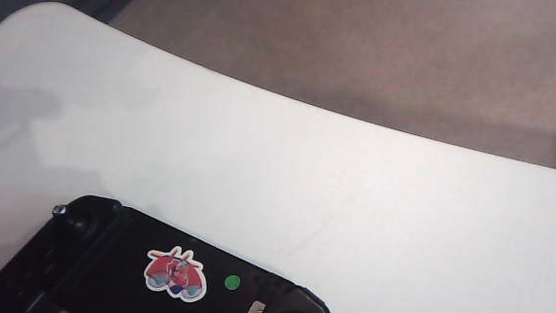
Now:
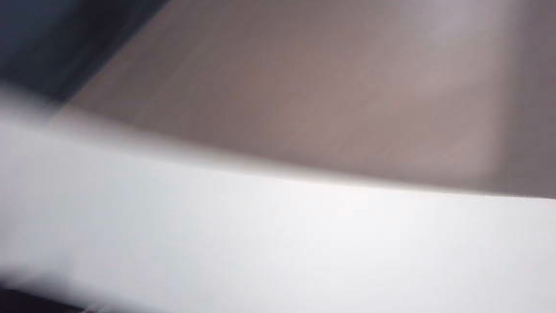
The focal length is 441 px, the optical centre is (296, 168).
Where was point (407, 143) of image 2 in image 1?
[480, 86]
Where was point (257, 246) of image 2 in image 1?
[350, 203]
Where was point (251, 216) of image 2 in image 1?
[345, 169]
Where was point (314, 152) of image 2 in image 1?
[378, 84]
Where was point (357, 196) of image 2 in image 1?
[460, 164]
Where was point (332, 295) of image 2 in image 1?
[427, 266]
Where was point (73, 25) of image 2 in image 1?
out of view
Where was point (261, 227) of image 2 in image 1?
[356, 183]
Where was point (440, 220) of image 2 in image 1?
[551, 202]
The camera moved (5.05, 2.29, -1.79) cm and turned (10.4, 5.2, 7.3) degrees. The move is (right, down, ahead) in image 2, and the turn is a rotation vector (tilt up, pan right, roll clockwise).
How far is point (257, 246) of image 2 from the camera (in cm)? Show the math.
Match in image 1: (350, 203)
Lens distortion: small
With the camera's turn undone = (350, 203) rotated by (-10.4, -5.2, -7.3) degrees = (320, 280)
Disparity in x = 320 - 257 = 63 px
Pixels from centre = 320 - 296 = 24 px
Depth = (focal length * move right - pixels from centre * move ahead) / disparity = (441 * 5.05 - 24 * (-1.79)) / 63 = (2227.05 - (-42.96)) / 63 = 2270.01 / 63 = 36.0 cm
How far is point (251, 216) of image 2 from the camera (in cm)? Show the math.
Match in image 1: (345, 169)
Lens distortion: small
With the camera's turn undone = (345, 169) rotated by (-10.4, -5.2, -7.3) degrees = (310, 246)
Disparity in x = 310 - 251 = 59 px
Pixels from centre = 310 - 296 = 14 px
Depth = (focal length * move right - pixels from centre * move ahead) / disparity = (441 * 5.05 - 14 * (-1.79)) / 59 = (2227.05 - (-25.06)) / 59 = 2252.11 / 59 = 38.2 cm
